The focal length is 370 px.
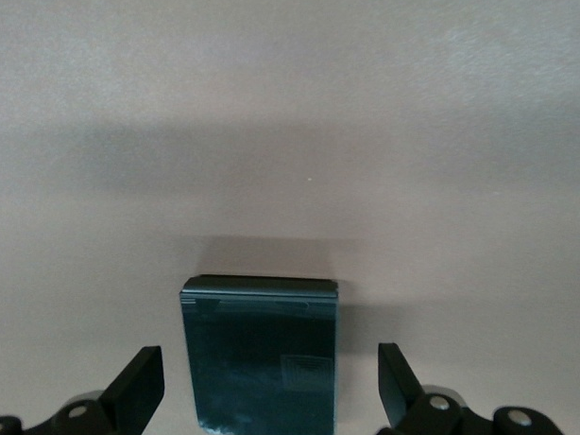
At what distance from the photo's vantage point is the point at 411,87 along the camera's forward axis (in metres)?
0.141

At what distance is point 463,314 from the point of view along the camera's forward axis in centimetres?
16.7

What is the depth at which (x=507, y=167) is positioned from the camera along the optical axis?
145mm

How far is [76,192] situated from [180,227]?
5.2 cm

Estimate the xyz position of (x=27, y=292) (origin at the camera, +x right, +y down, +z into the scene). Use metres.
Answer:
(-0.138, 0.040, 0.193)

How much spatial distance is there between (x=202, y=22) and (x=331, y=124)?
0.212 ft

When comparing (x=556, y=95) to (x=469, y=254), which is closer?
(x=556, y=95)

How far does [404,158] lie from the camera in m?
0.149

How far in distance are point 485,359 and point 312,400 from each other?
0.278ft

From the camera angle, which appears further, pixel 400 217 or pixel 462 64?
pixel 400 217

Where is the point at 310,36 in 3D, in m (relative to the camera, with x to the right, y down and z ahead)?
(0.008, -0.070, 0.140)

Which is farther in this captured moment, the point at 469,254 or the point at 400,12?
the point at 469,254

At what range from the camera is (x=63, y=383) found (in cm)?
20.9

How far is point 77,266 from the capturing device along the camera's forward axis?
0.184 metres

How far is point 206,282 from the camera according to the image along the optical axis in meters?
0.168

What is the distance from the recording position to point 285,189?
6.29 inches

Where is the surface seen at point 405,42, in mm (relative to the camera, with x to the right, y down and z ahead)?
(44, -66, 137)

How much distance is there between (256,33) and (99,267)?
0.133 m

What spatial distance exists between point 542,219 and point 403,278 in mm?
62

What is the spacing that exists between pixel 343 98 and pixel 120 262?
5.15 inches

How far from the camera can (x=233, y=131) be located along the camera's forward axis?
155mm
